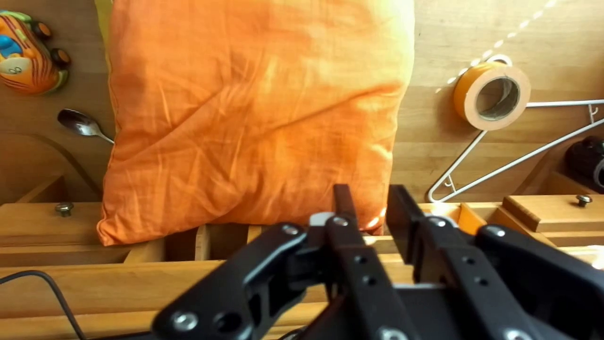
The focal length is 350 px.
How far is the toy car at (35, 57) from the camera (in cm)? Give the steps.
Physical span ≈ 10.9 cm
Opposite edges: (35, 21), (35, 94)
Span in the image = 94 - 21 = 73 px
Distance = focal length × physical span / span in the image = 350 × 10.9 / 73 = 52.3 cm
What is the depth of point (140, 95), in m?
0.38
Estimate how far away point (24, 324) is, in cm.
27.7
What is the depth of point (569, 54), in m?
0.66
